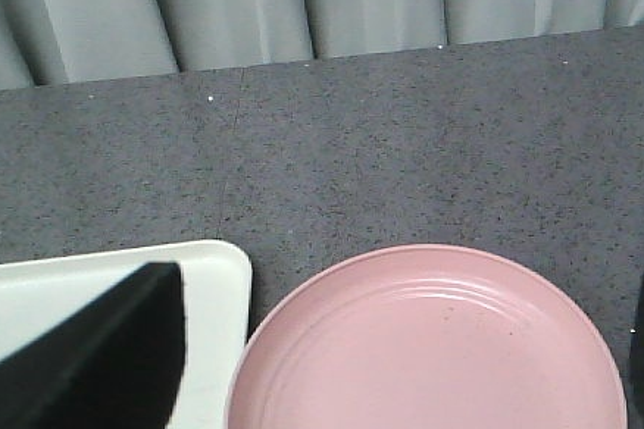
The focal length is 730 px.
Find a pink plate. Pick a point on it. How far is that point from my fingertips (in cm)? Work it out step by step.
Where the fingertips would meet: at (413, 318), depth ≈ 12.0 cm
Pink plate: at (424, 378), depth ≈ 40.0 cm
Ahead = object depth - fingertip depth = 40.0 - 12.0 = 28.0 cm
Right of the fingertips ≈ 0.6 cm
Down from the fingertips ≈ 10.2 cm
Straight-line distance = sqrt(ahead^2 + right^2 + down^2) = sqrt(28.0^2 + 0.6^2 + 10.2^2) = 29.8 cm
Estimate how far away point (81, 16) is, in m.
0.65
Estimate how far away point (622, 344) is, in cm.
41.9
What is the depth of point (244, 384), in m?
0.38
